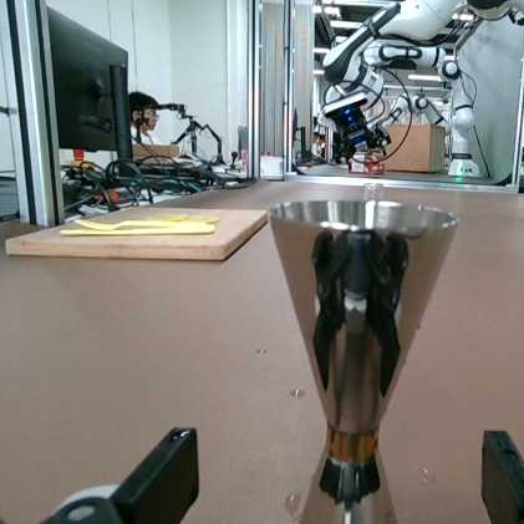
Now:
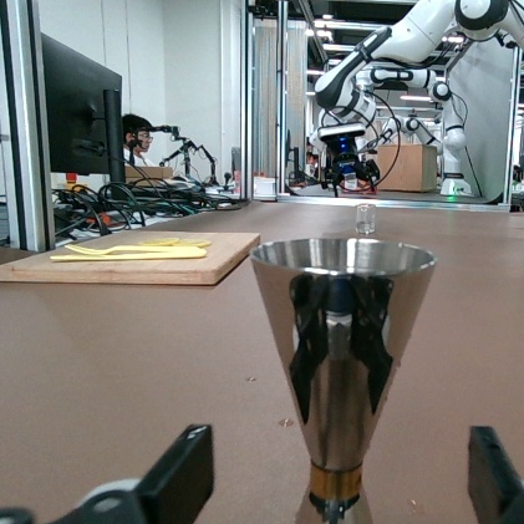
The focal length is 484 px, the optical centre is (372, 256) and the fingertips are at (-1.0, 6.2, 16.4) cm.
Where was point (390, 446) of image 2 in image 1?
[403, 418]
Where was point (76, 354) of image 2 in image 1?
[87, 325]
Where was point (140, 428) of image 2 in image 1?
[150, 398]
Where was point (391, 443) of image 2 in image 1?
[404, 415]
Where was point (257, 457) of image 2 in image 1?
[269, 425]
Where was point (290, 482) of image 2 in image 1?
[302, 450]
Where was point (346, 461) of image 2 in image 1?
[363, 424]
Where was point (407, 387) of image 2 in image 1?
[420, 361]
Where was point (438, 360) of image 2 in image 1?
[449, 335]
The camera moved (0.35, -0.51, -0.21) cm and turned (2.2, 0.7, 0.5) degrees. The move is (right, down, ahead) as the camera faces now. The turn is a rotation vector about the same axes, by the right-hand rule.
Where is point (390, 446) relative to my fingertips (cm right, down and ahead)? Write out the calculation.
In image 1: (403, 418)
Lens distortion: small
Without the rotation = (403, 418) rotated by (-2.2, -0.7, -0.5) degrees = (399, 439)
Parallax in x = 399 - 390 = 9 px, too small to triangulate
Depth ≈ 24.2 cm
Right of the camera = (x - centre x) * depth / focal length = (390 - 372) * 24.2 / 484 = 0.9 cm
Down from the camera = (y - centre y) * depth / focal length = (446 - 256) * 24.2 / 484 = 9.5 cm
From the fingertips = (right, down, depth) - fingertips = (0.9, 9.5, 24.2) - (-1.0, 6.2, 16.4) = (1.9, 3.3, 7.8) cm
If I closed now, would that point be between the fingertips? no
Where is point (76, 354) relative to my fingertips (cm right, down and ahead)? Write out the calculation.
In image 1: (87, 325)
Lens distortion: small
Without the rotation = (87, 325) rotated by (-2.2, -0.7, -0.5) degrees = (78, 347)
Parallax in y = 347 - 354 = -7 px, too small to triangulate
Depth ≈ 34.2 cm
Right of the camera ≈ -21.2 cm
Down from the camera ≈ 7.0 cm
From the fingertips = (right, down, depth) - fingertips = (-21.2, 7.0, 34.2) - (-1.0, 6.2, 16.4) = (-20.2, 0.8, 17.8) cm
If I closed now, would that point be between the fingertips? no
